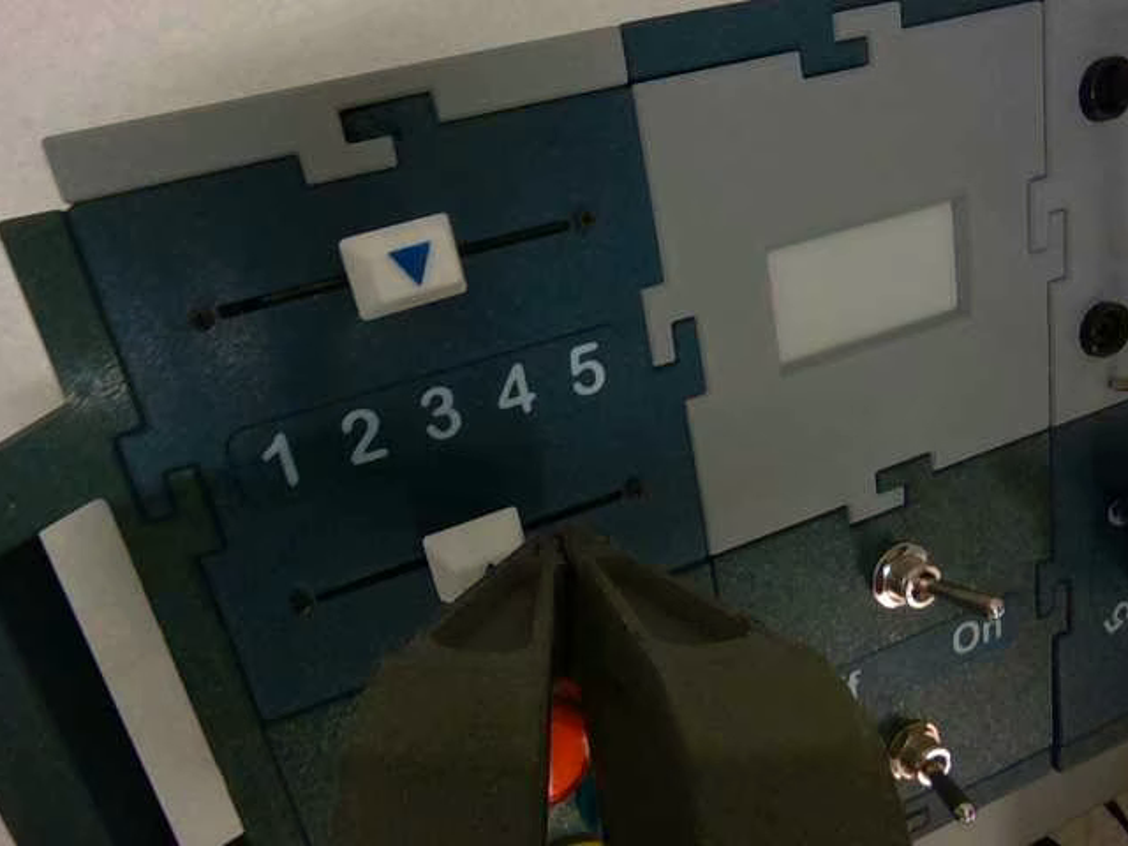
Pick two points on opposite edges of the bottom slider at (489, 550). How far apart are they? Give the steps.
Actual span: about 1.9 cm
Edges: (431, 571), (524, 538)
Apparent span = sqrt((524 - 431)^2 + (571 - 538)^2) = 99 px
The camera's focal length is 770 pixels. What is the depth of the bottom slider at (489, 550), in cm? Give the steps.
Depth = focal length * actual span / apparent span = 770 * 1.9 / 99 = 14.8 cm
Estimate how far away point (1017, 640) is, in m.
0.205
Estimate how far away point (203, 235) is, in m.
0.126
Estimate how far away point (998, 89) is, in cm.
16.5
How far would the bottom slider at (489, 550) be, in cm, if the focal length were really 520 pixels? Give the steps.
Depth = focal length * actual span / apparent span = 520 * 1.9 / 99 = 10.0 cm
